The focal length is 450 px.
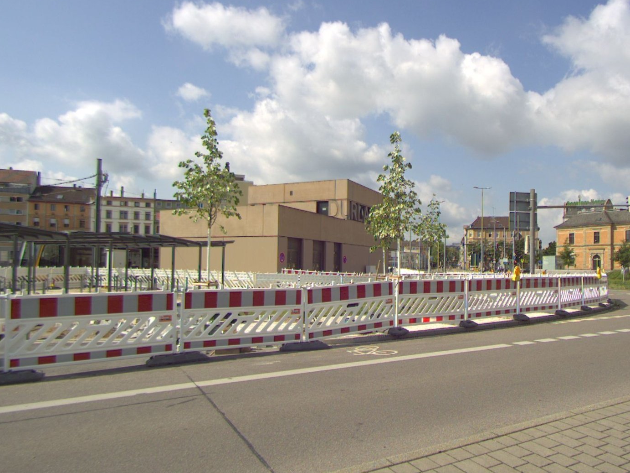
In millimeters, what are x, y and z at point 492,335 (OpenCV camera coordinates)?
(3595, 1912, 8790)

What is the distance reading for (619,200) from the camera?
94.3ft

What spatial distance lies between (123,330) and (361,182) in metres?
28.5

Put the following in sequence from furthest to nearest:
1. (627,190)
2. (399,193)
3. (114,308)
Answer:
(627,190)
(399,193)
(114,308)

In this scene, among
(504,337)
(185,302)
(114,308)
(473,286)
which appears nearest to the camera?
(114,308)

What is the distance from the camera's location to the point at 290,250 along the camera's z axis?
1078 inches

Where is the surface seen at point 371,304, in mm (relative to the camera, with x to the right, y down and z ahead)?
(1929, 2207, 15011)

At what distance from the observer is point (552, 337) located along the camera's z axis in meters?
8.44

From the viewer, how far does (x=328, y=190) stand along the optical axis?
3413 centimetres

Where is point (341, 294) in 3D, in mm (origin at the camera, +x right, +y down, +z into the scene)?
(511, 1070, 8547)

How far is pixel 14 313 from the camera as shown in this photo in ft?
20.1

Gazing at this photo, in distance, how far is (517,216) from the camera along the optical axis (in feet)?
90.5

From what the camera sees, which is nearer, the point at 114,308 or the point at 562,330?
the point at 114,308

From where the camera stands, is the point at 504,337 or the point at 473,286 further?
the point at 473,286

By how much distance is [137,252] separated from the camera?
33.3 m

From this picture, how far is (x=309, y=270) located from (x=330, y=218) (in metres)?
7.26

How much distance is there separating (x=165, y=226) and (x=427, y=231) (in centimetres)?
1668

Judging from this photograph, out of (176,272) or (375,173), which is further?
(176,272)

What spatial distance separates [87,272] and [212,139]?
638 inches

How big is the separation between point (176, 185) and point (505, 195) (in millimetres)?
21469

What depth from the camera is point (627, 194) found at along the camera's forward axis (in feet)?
95.9

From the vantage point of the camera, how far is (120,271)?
25.7 metres

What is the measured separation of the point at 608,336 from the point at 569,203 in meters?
22.5
